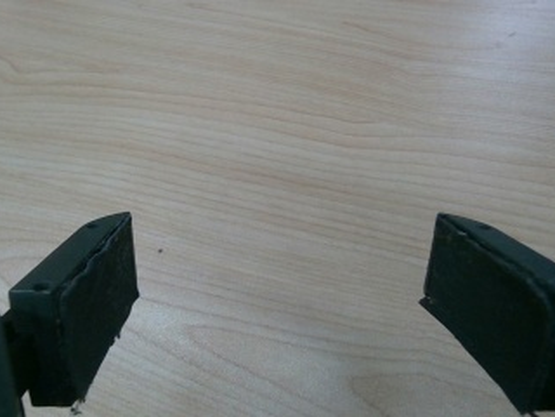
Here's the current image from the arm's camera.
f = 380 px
Question: Camera distance of the spot at (163,125)?
[a] 19.8 cm
[b] 9.9 cm
[c] 77.9 cm
[d] 39.2 cm
Answer: [a] 19.8 cm

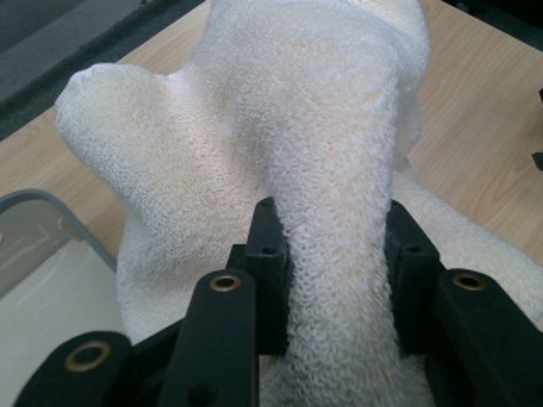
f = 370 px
Question: Camera distance of the spot at (394,233)?
[a] 38.7 cm
[b] 84.1 cm
[c] 17.8 cm
[d] 8.2 cm
Answer: [d] 8.2 cm

